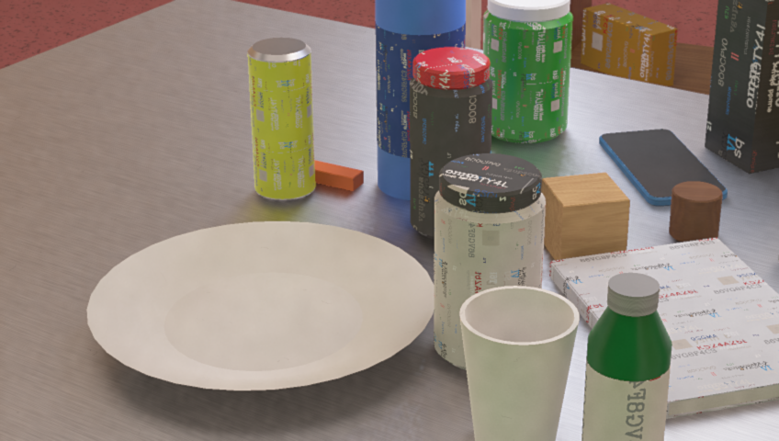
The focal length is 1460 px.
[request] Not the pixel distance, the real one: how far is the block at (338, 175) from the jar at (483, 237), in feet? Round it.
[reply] Around 1 foot
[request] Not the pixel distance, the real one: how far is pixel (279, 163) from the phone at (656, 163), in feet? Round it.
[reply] Around 1 foot
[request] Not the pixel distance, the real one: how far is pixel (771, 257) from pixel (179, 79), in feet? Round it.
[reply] Around 2 feet
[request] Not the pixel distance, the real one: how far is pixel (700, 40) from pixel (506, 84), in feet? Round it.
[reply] Around 8 feet
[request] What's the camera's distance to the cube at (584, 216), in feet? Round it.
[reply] Around 4 feet
